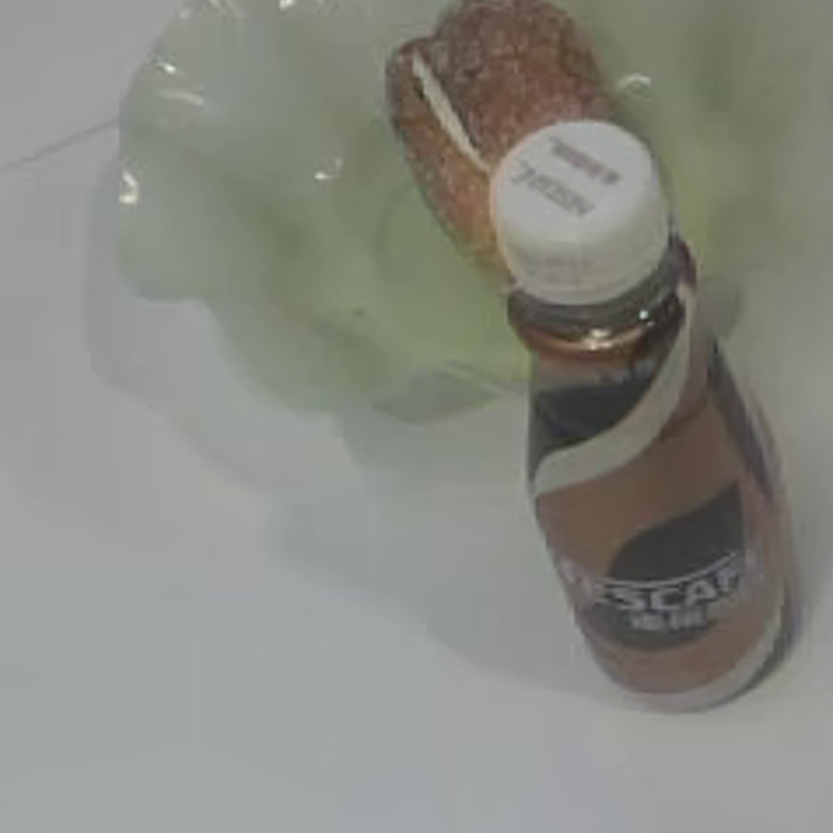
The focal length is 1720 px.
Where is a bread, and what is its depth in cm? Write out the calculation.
Location: (498, 75)
Edge pixels: (428, 198), (555, 9)
Size in the image = √((555 - 428)² + (198 - 9)²) = 228 px
True size ≈ 6.4 cm
Distance = focal length · true size / size in the image = 1720 · 6.4 / 228 = 48.3 cm
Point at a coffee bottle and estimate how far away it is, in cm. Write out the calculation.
Location: (656, 481)
Edge pixels: (530, 450), (735, 381)
Size in the image = √((735 - 530)² + (450 - 381)²) = 216 px
True size ≈ 4.6 cm
Distance = focal length · true size / size in the image = 1720 · 4.6 / 216 = 36.6 cm
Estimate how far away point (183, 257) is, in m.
0.487
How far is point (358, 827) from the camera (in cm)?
44.3
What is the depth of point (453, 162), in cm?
47.9
